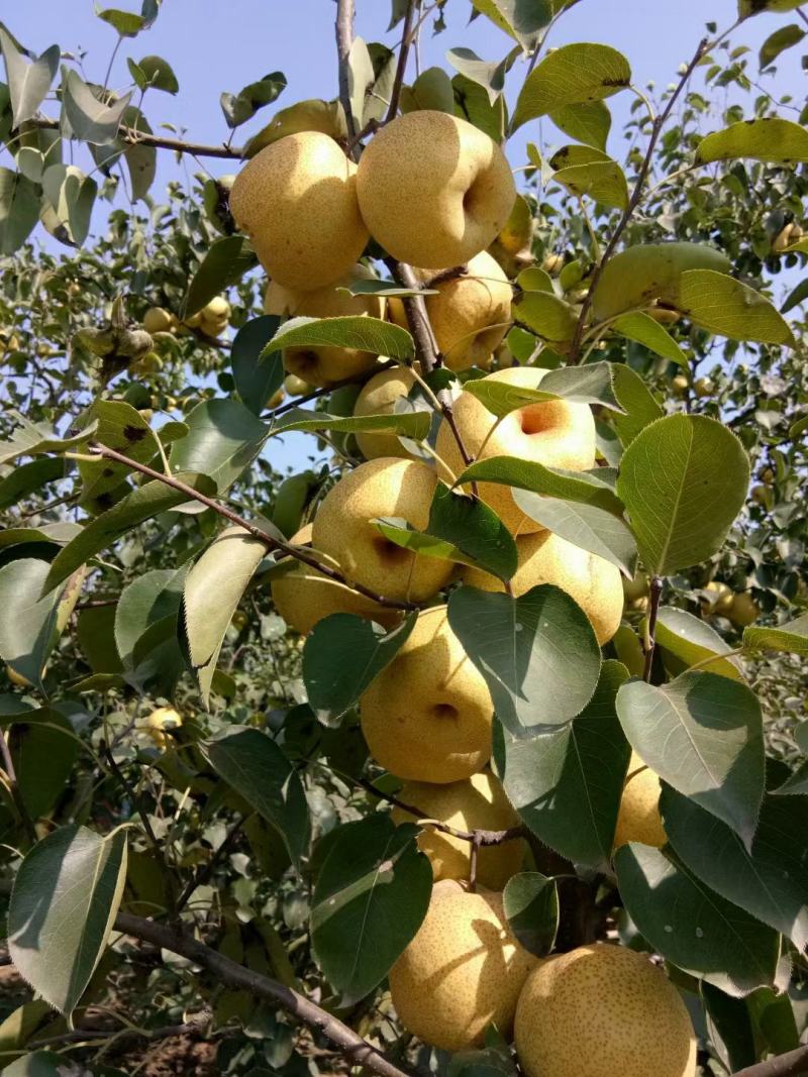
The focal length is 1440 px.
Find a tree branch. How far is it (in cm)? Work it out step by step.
Location: (246, 526)
Opposite edges: (92, 445), (408, 610)
Size in pixels = √((408 - 92)² + (610 - 445)²) = 356 px
True size ≈ 17.1 cm
Depth = focal length × true size / size in pixels = 1440 × 17.1 / 356 = 69.2 cm
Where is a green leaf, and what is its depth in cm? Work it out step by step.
Location: (572, 775)
Opposite edges: (554, 849), (604, 661)
Size in pixels = √((604 - 554)² + (849 - 661)²) = 195 px
True size ≈ 8.7 cm
Depth = focal length × true size / size in pixels = 1440 × 8.7 / 195 = 64.2 cm
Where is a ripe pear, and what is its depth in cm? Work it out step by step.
Location: (429, 707)
Opposite edges: (429, 780), (431, 608)
Size in pixels = √((431 - 429)² + (780 - 608)²) = 172 px
True size ≈ 8.7 cm
Depth = focal length × true size / size in pixels = 1440 × 8.7 / 172 = 72.8 cm
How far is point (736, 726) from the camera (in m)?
0.61
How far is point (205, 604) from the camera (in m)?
0.66
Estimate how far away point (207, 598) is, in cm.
65.9
